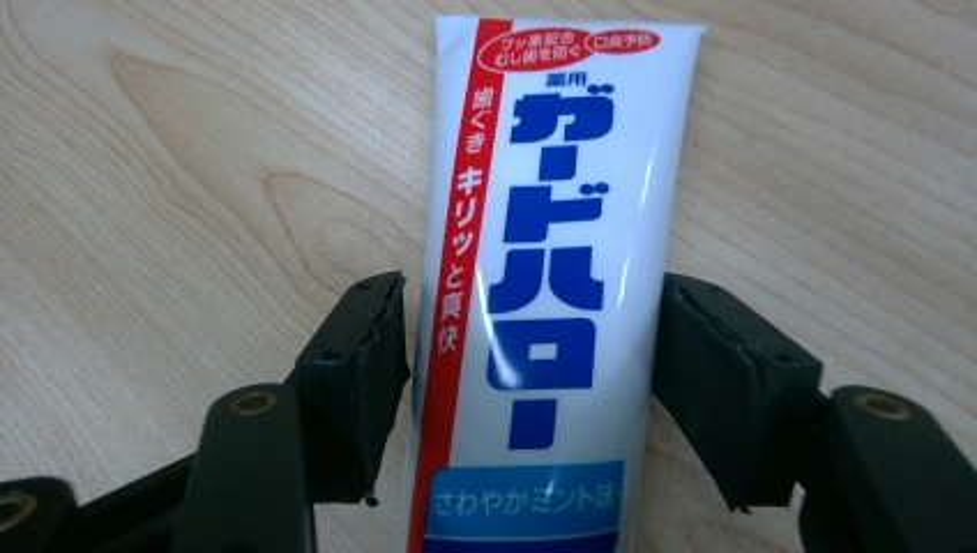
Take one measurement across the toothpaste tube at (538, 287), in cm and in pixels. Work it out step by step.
Real size ~ 4.0 cm
Edge pixels: (426, 280), (658, 296)
Size in the image = sqrt((658 - 426)**2 + (296 - 280)**2) = 233 px
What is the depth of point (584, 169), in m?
0.098
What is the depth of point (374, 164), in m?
0.123
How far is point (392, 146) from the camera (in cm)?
12.3
